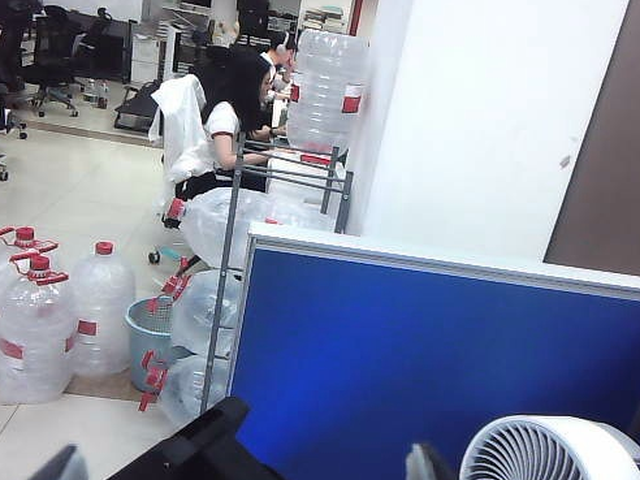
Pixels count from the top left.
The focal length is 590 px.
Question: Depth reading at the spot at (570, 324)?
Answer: 29.9 inches.

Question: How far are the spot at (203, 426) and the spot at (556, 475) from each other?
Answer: 16.7 inches.

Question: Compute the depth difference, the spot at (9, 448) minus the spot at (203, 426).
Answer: 47.2 inches.

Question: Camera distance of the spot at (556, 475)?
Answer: 26.0 inches.

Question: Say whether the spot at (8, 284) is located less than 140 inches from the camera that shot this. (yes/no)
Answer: Yes.

